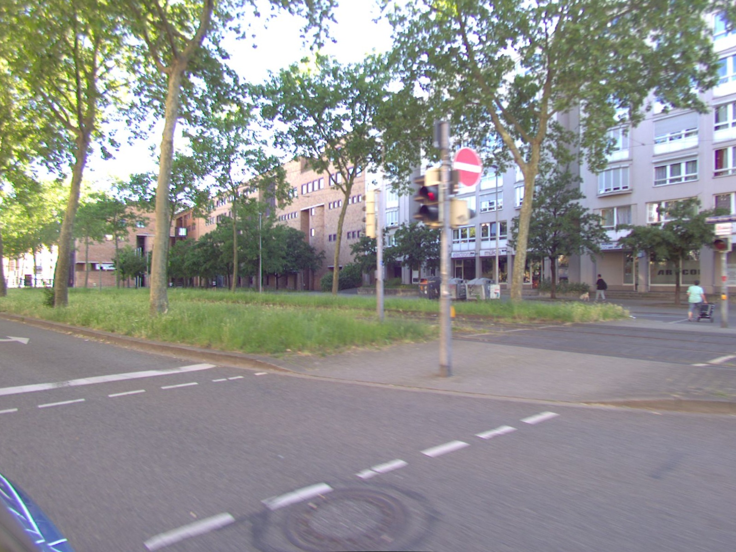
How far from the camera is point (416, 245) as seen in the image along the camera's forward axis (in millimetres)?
43052

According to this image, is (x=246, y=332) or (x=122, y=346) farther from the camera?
(x=122, y=346)

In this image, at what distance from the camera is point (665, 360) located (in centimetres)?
736

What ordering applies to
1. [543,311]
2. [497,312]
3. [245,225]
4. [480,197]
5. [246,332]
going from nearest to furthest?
1. [246,332]
2. [543,311]
3. [497,312]
4. [480,197]
5. [245,225]

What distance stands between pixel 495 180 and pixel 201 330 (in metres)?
35.4

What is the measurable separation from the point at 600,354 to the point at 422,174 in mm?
4495

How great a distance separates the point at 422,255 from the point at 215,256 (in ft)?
95.7

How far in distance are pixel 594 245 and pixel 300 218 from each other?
50.4 metres

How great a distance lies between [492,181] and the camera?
135 ft

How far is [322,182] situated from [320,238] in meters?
8.14

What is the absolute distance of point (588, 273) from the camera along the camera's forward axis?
33558 mm

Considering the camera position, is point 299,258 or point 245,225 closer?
point 245,225

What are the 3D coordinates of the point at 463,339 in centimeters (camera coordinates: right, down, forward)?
(220, 142, 1046)

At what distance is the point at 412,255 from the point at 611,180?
54.9 feet

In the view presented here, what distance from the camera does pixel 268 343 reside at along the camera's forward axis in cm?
860

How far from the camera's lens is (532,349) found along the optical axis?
28.3ft

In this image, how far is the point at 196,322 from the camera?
11187 millimetres

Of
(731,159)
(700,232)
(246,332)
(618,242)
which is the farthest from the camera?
(618,242)

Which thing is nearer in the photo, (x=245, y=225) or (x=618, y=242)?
(x=618, y=242)

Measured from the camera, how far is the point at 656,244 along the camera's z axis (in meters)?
23.6

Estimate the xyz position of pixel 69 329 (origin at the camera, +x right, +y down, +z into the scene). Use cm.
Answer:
(-884, 152, 1392)

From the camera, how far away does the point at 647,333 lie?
1150 centimetres

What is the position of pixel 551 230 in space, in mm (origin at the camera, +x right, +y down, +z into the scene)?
(11745, -2852, 28955)
